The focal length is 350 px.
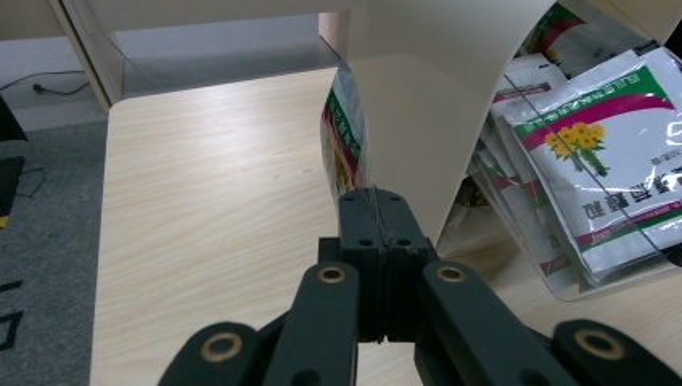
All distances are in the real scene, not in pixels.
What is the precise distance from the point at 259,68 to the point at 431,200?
1.775 m

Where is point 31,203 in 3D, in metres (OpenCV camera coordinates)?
(-1.006, 0.033, 1.124)

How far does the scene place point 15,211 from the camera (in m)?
1.101

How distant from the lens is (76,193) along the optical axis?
1163 mm

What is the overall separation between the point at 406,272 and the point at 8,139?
1.783m

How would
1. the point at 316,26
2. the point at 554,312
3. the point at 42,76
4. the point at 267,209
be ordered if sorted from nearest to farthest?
1. the point at 554,312
2. the point at 267,209
3. the point at 42,76
4. the point at 316,26

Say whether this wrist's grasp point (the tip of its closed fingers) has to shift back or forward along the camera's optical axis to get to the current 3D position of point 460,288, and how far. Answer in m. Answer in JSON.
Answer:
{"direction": "back", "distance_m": 0.046}

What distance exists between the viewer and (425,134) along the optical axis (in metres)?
0.226

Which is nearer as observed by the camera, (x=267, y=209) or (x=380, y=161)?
(x=380, y=161)

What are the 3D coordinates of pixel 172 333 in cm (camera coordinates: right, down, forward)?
(-11.4, 9.5, 23.5)

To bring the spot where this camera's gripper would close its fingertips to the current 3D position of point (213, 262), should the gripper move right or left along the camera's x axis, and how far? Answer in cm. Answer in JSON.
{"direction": "left", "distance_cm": 11.1}

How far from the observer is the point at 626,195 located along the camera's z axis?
14.9cm

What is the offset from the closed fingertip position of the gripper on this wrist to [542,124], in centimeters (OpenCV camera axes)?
(8.5, -4.0, 4.9)

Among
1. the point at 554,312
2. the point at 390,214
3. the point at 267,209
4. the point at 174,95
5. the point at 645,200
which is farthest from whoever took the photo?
the point at 174,95

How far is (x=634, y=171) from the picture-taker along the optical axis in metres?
0.149

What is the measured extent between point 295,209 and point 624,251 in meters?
0.236

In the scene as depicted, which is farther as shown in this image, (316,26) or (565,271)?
(316,26)

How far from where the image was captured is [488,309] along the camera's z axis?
0.061m

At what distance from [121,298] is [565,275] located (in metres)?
0.284

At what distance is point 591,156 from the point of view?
15.4 cm

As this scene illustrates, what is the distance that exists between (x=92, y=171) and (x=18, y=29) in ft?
1.622

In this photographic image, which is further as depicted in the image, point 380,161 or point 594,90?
point 380,161

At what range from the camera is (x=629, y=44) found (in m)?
0.187

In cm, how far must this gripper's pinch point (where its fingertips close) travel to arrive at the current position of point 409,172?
15.1

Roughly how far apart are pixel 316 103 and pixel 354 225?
0.376 meters

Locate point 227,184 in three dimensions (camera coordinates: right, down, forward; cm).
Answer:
(-10.9, -0.9, 33.6)

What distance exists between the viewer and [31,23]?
113.8cm
